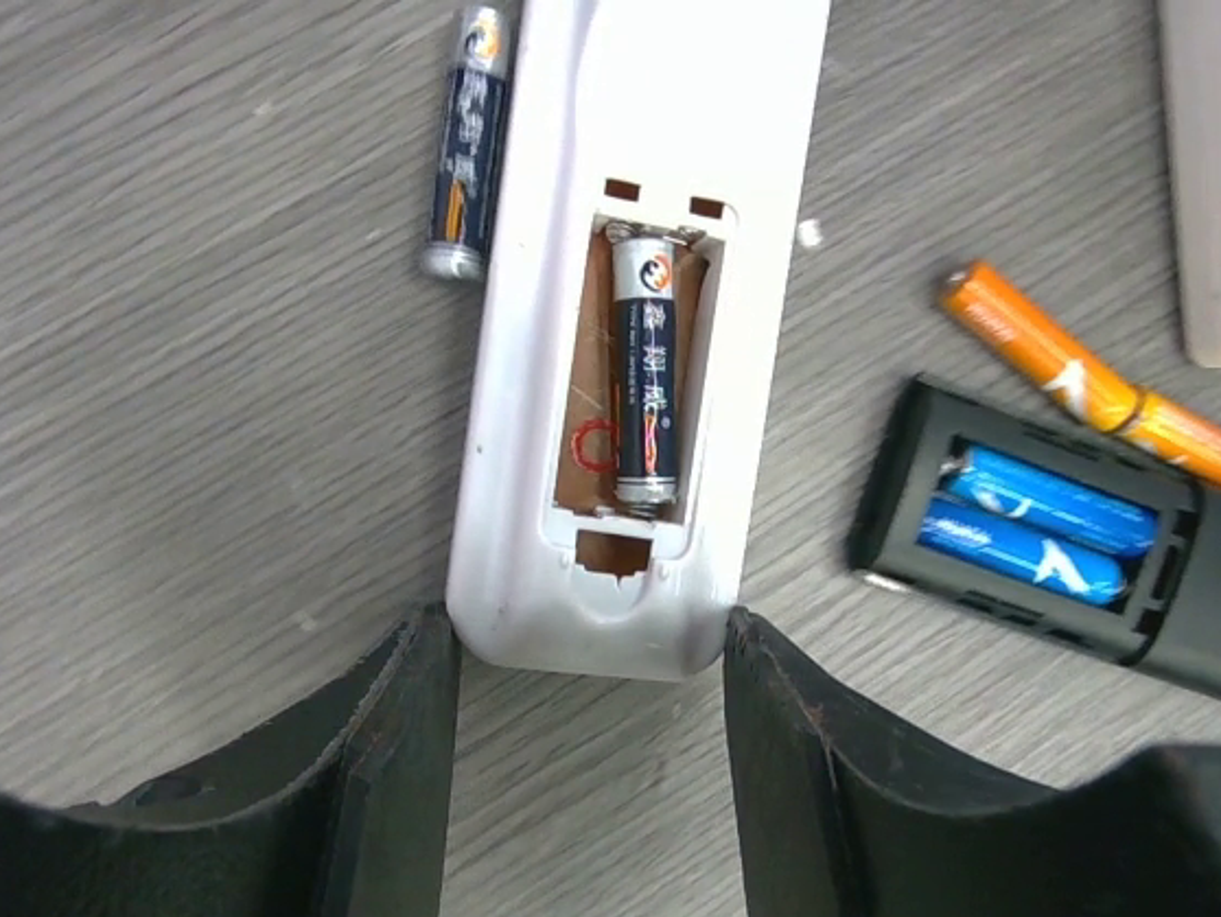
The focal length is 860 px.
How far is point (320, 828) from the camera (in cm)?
7.2
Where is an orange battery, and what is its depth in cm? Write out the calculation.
Location: (983, 300)
Edge pixels: (1021, 370), (1058, 325)
Size in the image = sqrt((1058 - 1021)^2 + (370 - 325)^2) = 58 px
Real size ≈ 1.0 cm
Distance = focal length * real size / size in the image = 860 * 1.0 / 58 = 14.8 cm
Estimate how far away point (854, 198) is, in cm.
15.8
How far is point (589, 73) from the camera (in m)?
0.127
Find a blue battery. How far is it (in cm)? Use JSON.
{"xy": [963, 530], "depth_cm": 15.5}
